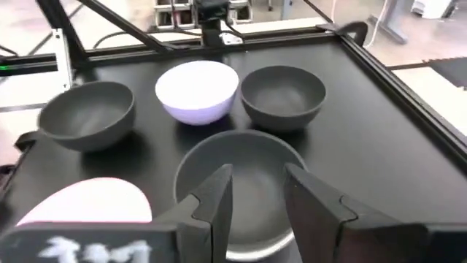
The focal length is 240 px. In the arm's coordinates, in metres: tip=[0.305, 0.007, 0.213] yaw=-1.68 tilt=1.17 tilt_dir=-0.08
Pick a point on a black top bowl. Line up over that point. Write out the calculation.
Black top bowl: pixel (282, 90)
Where the gripper would land: below the image
Gap right in the image ≈ 0.075 m
Gap up in the image ≈ 0.338 m
Image right, in the arm's axes = (cos(yaw), sin(yaw)) = (cos(-1.68), sin(-1.68)) = (-0.109, -0.994)
Image up, in the arm's axes = (-sin(yaw), cos(yaw)) = (0.994, -0.109)
Move = gap right × image right + gap up × image up = 0.075 × (-0.109, -0.994) + 0.338 × (0.994, -0.109) = (0.328, -0.111) m
New position = tip + move = (0.305, 0.007) + (0.328, -0.111) = (0.633, -0.104) m
Distance to move = √(0.328² + (-0.111)²) = 0.346 m
Lined up to begin with (within 0.02 m)? 0.346 ≥ 0.02, so no
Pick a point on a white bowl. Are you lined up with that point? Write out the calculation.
White bowl: pixel (197, 86)
Where the gripper would land: below the image
Gap right in the image ≈ -0.099 m
Gap up in the image ≈ 0.349 m
Image right, in the arm's axes = (cos(yaw), sin(yaw)) = (cos(-1.68), sin(-1.68)) = (-0.109, -0.994)
Image up, in the arm's axes = (-sin(yaw), cos(yaw)) = (0.994, -0.109)
Move = gap right × image right + gap up × image up = -0.099 × (-0.109, -0.994) + 0.349 × (0.994, -0.109) = (0.358, 0.060) m
New position = tip + move = (0.305, 0.007) + (0.358, 0.060) = (0.663, 0.067) m
Distance to move = √(0.358² + 0.060²) = 0.363 m
Lined up (within 0.02 m)? 0.363 ≥ 0.02, so no
